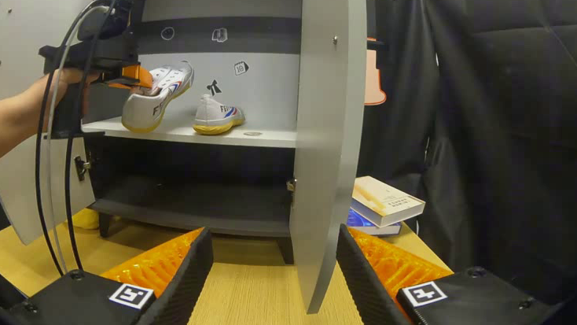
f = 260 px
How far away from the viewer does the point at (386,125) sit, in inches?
38.2 in
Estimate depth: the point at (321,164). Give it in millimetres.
250 mm
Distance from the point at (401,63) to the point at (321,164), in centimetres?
90.6 cm
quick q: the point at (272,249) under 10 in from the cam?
No
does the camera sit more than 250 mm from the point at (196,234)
No
